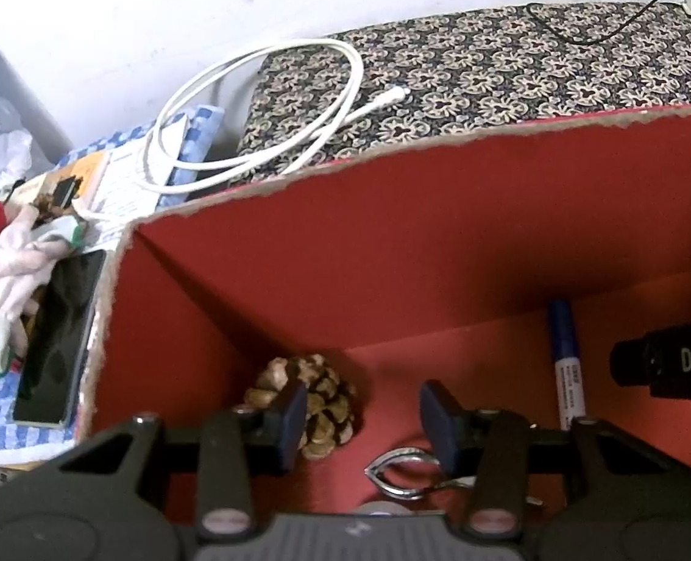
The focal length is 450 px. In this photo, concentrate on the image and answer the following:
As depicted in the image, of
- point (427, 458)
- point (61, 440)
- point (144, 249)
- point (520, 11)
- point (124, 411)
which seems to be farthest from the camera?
point (520, 11)

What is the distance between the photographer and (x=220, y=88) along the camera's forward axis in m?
0.564

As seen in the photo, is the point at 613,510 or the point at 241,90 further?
the point at 241,90

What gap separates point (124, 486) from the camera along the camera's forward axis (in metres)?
0.064

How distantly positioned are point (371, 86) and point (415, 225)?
28.6 cm

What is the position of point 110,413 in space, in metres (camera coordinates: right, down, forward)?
(-0.075, 0.042, 0.125)

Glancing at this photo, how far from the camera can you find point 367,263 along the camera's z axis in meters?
0.192

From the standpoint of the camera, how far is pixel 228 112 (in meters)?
0.593

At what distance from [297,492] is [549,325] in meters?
0.158

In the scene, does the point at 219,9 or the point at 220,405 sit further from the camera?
the point at 219,9

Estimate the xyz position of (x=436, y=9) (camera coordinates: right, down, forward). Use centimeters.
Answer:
(11.0, -33.4, 47.8)

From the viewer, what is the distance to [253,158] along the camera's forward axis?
0.370 metres

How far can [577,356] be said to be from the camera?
0.205 m

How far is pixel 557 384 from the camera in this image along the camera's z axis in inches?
8.09

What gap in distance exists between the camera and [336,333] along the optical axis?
238 mm

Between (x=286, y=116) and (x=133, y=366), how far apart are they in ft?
1.076

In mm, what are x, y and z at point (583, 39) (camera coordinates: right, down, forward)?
(255, -262, 390)

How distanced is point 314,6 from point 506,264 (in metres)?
0.442

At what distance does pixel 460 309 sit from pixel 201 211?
13.5 centimetres

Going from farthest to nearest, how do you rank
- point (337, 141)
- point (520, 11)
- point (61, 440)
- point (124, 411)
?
point (520, 11)
point (337, 141)
point (61, 440)
point (124, 411)

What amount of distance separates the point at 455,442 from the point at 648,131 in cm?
13.6

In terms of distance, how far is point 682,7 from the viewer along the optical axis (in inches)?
15.74

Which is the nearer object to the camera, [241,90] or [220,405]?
[220,405]
